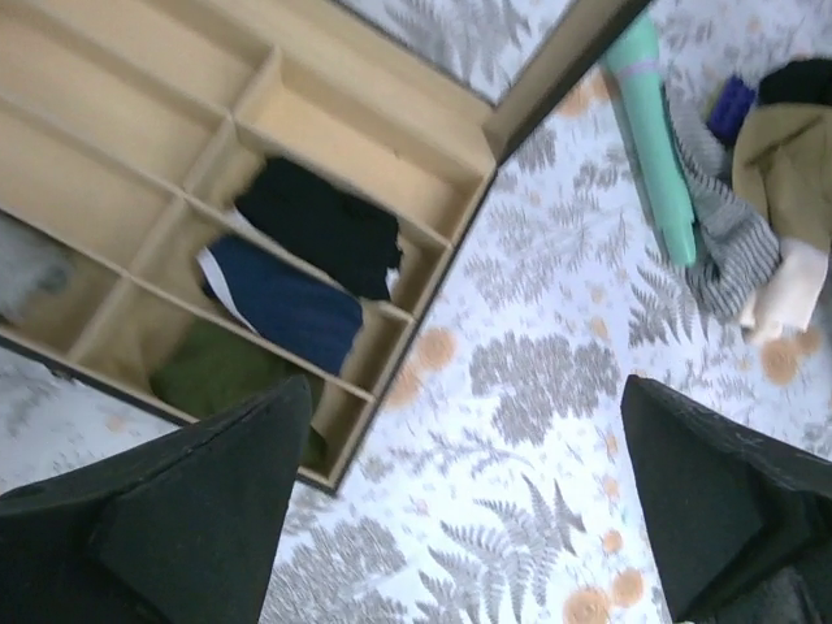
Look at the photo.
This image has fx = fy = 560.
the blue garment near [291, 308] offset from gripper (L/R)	Left by 0.11 m.
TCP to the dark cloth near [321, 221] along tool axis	0.20 m.
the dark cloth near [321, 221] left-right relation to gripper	Left.
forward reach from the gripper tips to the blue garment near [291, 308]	0.14 m.
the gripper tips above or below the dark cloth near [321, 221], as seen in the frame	Below.
